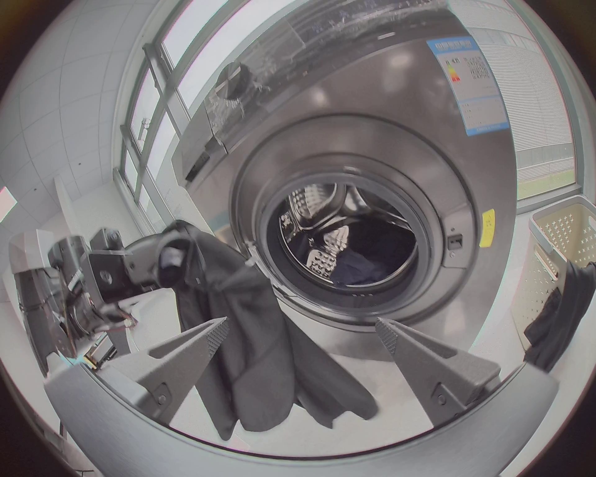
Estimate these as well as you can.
How far is point x=242, y=278 from me, looking through this camera? A rough figure will do.
Approximately 336 millimeters.
How far is point x=302, y=182 from me, looking through this camera? A rough figure will do.
Approximately 222 millimeters.
How far is point x=273, y=165 from me, looking through this camera? A rough figure will do.
Approximately 231 millimeters.
How far is point x=364, y=131 from me, looking through this camera? A rough figure will do.
Approximately 154 millimeters.
How far is point x=340, y=288 from me, looking through this camera? A rough figure will do.
Approximately 404 millimeters.
How far is point x=223, y=229 from me, looking through this camera? A rough figure will do.
Approximately 371 millimeters.
What's the straight distance from point x=242, y=278 over to point x=396, y=288? A rough figure will do.
Approximately 323 millimeters.
